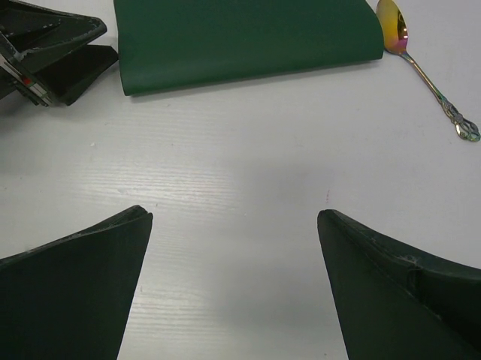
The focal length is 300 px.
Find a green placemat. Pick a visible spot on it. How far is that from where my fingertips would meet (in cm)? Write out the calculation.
Where the fingertips would meet: at (233, 214), depth ≈ 14.9 cm
Green placemat: at (177, 43), depth ≈ 32.9 cm
Ahead = object depth - fingertip depth = 32.9 - 14.9 = 18.0 cm
Right of the fingertips ≈ -6.6 cm
Down from the fingertips ≈ -17.0 cm
Total distance = sqrt(ahead^2 + right^2 + down^2) = sqrt(18.0^2 + (-6.6)^2 + (-17.0)^2) = 25.6 cm
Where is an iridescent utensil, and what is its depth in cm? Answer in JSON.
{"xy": [394, 30], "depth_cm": 34.8}
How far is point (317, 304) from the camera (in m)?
0.307
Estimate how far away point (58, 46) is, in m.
0.257
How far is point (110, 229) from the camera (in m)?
0.107
